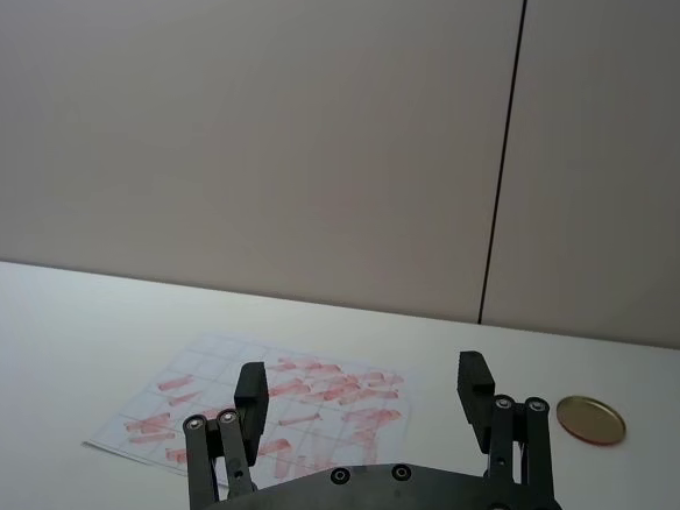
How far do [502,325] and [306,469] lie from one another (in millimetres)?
354

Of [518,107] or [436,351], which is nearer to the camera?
[518,107]

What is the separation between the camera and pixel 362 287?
0.67 m

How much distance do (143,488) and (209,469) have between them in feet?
1.11

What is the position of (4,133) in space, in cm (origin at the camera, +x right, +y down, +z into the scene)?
(-52.2, -18.9, 72.0)

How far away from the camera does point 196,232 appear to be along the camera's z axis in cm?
70.6

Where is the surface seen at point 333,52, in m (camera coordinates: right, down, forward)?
(-0.008, -0.253, 0.570)

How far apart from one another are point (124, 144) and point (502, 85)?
53.6 cm

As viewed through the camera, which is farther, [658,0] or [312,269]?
[312,269]

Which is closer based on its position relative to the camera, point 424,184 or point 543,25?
point 543,25

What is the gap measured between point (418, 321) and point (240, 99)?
39.1 centimetres

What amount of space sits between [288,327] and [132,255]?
311mm

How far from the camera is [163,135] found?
663 millimetres

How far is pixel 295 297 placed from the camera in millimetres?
704

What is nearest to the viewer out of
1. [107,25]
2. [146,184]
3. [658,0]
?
[658,0]

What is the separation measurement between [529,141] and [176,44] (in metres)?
0.48

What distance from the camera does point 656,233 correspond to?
1.791 feet

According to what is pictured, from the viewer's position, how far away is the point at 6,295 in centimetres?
68.5

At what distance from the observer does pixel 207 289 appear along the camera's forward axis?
708 mm

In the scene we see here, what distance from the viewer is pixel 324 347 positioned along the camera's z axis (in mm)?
587

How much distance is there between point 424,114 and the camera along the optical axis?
568 mm

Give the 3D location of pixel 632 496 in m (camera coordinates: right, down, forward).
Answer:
(0.271, 0.224, 0.411)

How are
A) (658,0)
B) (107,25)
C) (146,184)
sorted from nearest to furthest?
(658,0), (107,25), (146,184)
